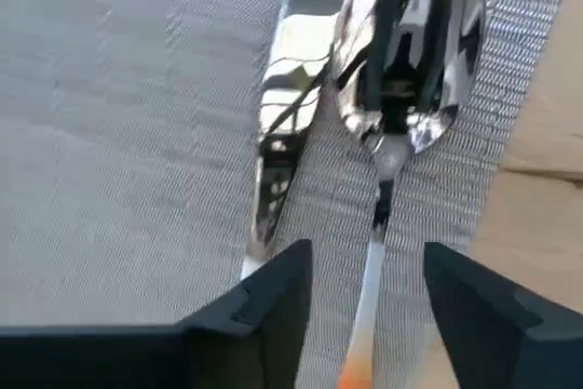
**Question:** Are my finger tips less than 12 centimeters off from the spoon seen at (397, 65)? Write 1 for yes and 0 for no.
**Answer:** 1

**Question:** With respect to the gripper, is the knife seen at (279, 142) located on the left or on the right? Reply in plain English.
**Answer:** For alignment with the knife seen at (279, 142), the direction of travel is left.

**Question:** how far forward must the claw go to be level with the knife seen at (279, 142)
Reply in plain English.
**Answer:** Counting only the direction the gripper points, the knife seen at (279, 142) is ahead of the jaw tips by 3.3 centimeters.

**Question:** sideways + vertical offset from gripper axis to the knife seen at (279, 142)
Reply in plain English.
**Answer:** The in-plane displacement from the gripper axis to the knife seen at (279, 142) amounts to 3.2 centimeters left and 2.9 centimeters up.

